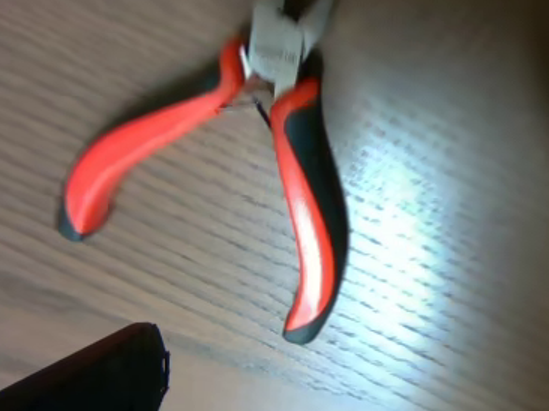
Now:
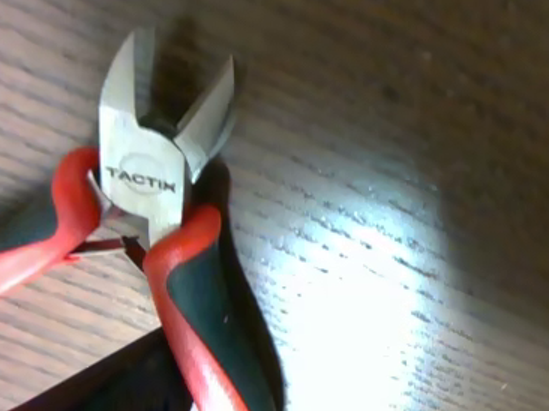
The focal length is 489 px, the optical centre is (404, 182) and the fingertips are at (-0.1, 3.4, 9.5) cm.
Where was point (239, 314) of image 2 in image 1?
[321, 161]
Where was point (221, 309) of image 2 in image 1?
[313, 152]
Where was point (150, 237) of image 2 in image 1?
[275, 94]
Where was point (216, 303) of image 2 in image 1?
[311, 146]
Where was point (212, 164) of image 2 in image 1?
[314, 51]
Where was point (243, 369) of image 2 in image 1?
[324, 201]
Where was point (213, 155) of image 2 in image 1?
[317, 41]
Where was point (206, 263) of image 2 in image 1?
[307, 116]
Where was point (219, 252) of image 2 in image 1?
[314, 112]
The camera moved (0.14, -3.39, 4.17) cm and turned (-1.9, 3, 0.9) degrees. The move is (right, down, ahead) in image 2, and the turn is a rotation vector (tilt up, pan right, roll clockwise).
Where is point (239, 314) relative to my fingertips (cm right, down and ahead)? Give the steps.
In image 1: (321, 161)
Lens distortion: small
Without the rotation = (321, 161) rotated by (1.9, -3, -0.9) degrees = (294, 146)
Shift in y = 146 − 314 = -168 px
Pixels from centre = 146 − 182 = -36 px
Depth = (focal length × move down − pixels from centre × move ahead) ÷ shift = (489 × (-3.39) − (-36) × 4.17) ÷ (-168) = (-1657.71 − (-150.12)) ÷ (-168) = -1507.59 ÷ (-168) = 9.0 cm
Right of the camera = (x − centre x) × depth ÷ focal length = (239 − 404) × 9.0 ÷ 489 = -3.0 cm
Down from the camera = (y − centre y) × depth ÷ focal length = (314 − 182) × 9.0 ÷ 489 = 2.4 cm
Offset = (right, down, depth) − fingertips = (-3.0, 2.4, 9.0) − (-0.1, 3.4, 9.5) = (-2.9, -1.0, -0.5) cm
If I closed now, would that point be between the fingertips? maybe
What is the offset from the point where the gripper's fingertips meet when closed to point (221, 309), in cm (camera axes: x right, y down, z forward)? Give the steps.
In image 1: (313, 152)
Lens distortion: small
Without the rotation = (313, 152) rotated by (1.9, -3, -0.9) degrees = (285, 137)
Shift in y = 137 − 309 = -172 px
Pixels from centre = 137 − 182 = -45 px
Depth = (focal length × move down − pixels from centre × move ahead) ÷ shift = (489 × (-3.39) − (-45) × 4.17) ÷ (-172) = (-1657.71 − (-187.65)) ÷ (-172) = -1470.06 ÷ (-172) = 8.5 cm
Right of the camera = (x − centre x) × depth ÷ focal length = (221 − 404) × 8.5 ÷ 489 = -3.2 cm
Down from the camera = (y − centre y) × depth ÷ focal length = (309 − 182) × 8.5 ÷ 489 = 2.2 cm
Offset = (right, down, depth) − fingertips = (-3.2, 2.2, 8.5) − (-0.1, 3.4, 9.5) = (-3.1, -1.2, -1.0) cm
If I closed now, would that point be between the fingertips? maybe
